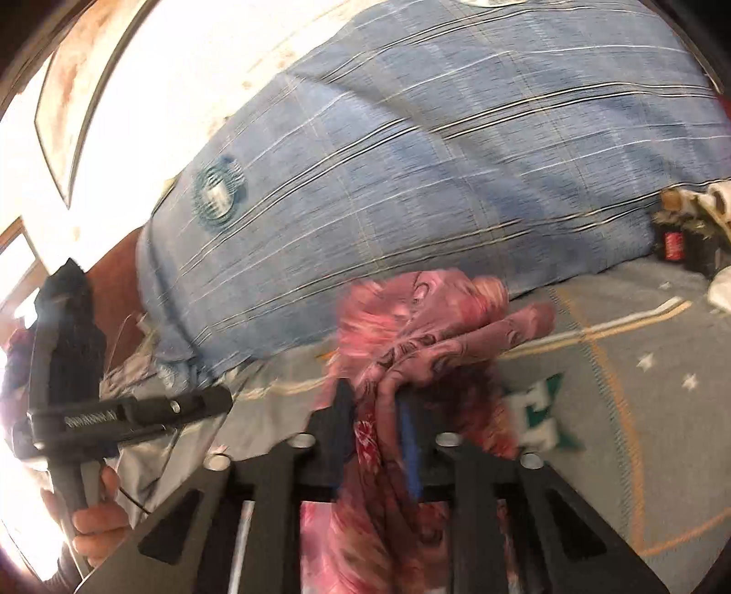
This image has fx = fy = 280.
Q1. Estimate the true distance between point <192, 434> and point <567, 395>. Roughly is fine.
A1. 63 centimetres.

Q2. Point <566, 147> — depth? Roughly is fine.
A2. 22 centimetres.

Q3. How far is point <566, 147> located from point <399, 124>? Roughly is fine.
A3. 20 centimetres.

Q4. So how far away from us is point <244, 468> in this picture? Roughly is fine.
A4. 6 centimetres.

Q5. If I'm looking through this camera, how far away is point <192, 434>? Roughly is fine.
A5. 46 centimetres.

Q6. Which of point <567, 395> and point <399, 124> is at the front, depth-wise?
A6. Point <567, 395>.

